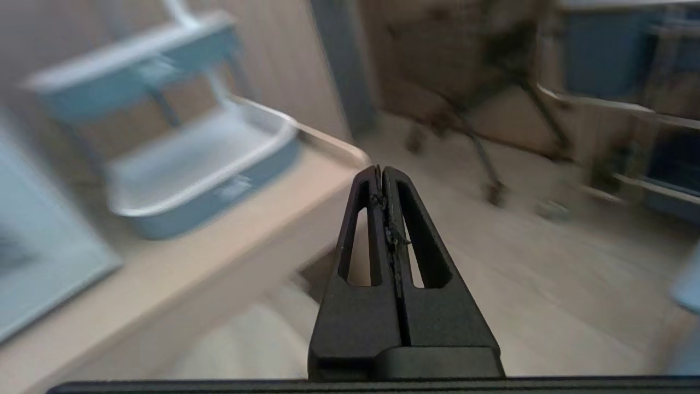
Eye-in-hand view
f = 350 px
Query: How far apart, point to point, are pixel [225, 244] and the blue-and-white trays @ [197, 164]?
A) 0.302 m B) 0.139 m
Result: A
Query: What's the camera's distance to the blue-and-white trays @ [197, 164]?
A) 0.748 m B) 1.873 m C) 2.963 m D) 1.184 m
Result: A
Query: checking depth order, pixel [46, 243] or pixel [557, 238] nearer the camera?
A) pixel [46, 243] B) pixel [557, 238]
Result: A
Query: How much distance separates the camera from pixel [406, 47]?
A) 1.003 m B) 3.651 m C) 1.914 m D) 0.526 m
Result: C
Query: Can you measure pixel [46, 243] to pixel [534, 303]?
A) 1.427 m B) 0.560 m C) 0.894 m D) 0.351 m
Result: A
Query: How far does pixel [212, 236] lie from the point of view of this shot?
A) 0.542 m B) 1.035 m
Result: A
